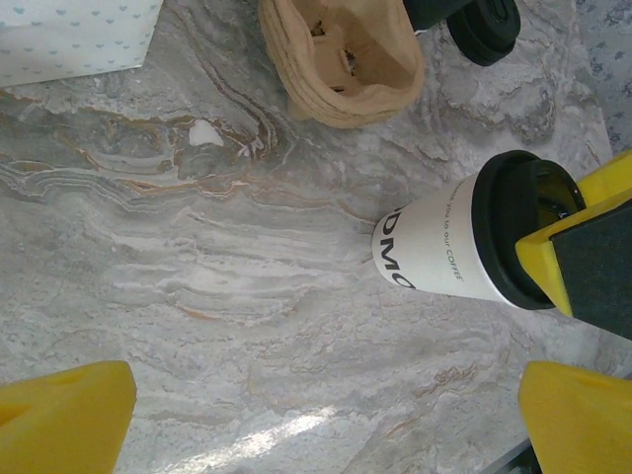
Q: How much deeper does point (453, 137) sit in the image than the carrier @ (341, 59)?
(a) 8.8 centimeters (b) 1.8 centimeters (c) 4.0 centimeters
A: a
Q: Does point (591, 259) appear deeper in the image than point (189, 78)?
(a) No (b) Yes
A: a
Q: The cup @ (444, 247) — depth?
(a) 22.5 centimeters (b) 5.8 centimeters (c) 44.3 centimeters (d) 11.4 centimeters
A: a
Q: How far from the camera would you say point (451, 435) is?
(a) 4.0 centimeters (b) 31.5 centimeters (c) 7.9 centimeters (d) 15.8 centimeters
A: b
Q: At what distance from the camera does point (176, 331) appear?
(a) 84.2 centimeters (b) 34.4 centimeters (c) 53.8 centimeters (d) 22.0 centimeters
A: d
